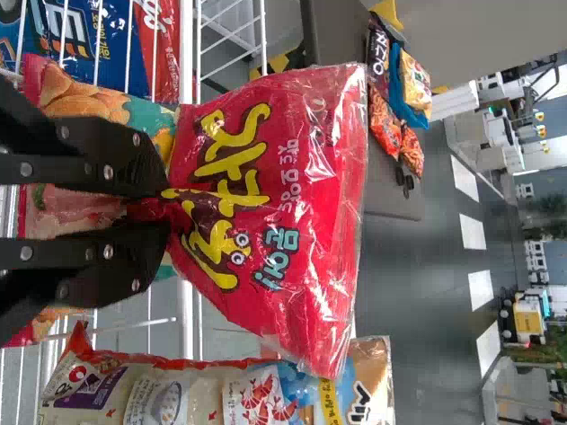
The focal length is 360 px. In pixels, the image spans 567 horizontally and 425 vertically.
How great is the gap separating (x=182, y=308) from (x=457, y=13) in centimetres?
157.9

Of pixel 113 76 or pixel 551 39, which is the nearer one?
pixel 113 76

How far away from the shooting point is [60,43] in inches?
11.79

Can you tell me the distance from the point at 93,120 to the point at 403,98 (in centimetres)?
122.8

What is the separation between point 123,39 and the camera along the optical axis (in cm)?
32.1

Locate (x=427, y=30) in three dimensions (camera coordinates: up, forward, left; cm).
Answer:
(76.8, 146.6, -60.6)

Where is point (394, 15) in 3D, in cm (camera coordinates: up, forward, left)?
(78.1, 137.7, -44.0)

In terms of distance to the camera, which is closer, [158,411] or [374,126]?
[158,411]

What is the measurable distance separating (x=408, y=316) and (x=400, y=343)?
1.004 ft

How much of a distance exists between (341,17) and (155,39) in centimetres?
92.3

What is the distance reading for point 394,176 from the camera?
1.23 metres

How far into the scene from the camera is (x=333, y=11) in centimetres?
105.0

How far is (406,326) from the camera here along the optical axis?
3.02m

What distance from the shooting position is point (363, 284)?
2.53m

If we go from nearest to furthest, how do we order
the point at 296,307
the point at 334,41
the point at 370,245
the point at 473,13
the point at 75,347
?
the point at 296,307 < the point at 75,347 < the point at 334,41 < the point at 473,13 < the point at 370,245

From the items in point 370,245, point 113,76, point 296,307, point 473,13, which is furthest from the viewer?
point 370,245

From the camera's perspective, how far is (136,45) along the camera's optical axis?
0.33 meters

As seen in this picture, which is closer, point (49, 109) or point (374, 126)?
point (49, 109)

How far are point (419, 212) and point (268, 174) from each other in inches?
52.99

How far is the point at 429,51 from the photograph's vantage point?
160.7 cm

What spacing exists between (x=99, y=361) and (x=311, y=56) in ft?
2.96

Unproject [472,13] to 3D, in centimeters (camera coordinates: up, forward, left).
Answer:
(79.2, 137.7, -75.0)

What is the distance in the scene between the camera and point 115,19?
1.049 ft
